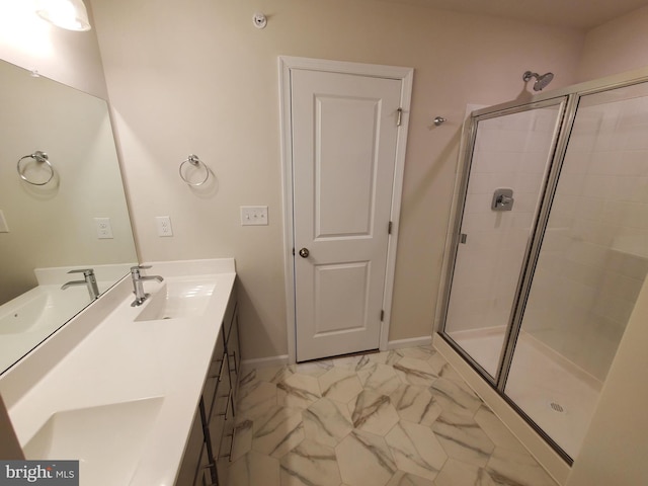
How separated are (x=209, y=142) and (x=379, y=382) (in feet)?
6.36

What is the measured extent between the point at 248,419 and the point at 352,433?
63 cm

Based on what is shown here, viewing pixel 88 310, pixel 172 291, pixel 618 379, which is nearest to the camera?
pixel 618 379

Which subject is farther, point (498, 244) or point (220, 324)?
point (498, 244)

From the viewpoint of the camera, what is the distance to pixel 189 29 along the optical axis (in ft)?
4.50

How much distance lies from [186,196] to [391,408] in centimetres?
184

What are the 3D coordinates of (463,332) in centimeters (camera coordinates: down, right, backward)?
(77, 120, -228)

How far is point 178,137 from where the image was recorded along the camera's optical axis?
1.49 m

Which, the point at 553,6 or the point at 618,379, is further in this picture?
the point at 553,6

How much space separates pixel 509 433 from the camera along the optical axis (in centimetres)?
156

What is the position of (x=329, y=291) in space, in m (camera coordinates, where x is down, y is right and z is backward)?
(0.35, 0.04, -1.96)

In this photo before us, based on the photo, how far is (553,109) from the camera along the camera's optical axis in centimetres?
159

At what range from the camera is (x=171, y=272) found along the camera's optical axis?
5.46ft

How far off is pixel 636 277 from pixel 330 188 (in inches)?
80.5

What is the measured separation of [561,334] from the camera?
2078 millimetres

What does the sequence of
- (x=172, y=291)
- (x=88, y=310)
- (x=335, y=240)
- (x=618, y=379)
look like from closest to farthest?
(x=618, y=379) → (x=88, y=310) → (x=172, y=291) → (x=335, y=240)

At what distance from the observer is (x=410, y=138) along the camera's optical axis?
1.75 metres

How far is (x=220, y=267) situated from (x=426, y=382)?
1.66 meters

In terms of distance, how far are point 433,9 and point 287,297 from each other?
6.60ft

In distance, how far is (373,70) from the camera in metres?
1.57

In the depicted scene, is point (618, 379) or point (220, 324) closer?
point (618, 379)

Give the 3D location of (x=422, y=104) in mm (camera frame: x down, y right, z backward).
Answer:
(-892, 637, -1712)

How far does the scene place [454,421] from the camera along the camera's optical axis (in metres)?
1.62
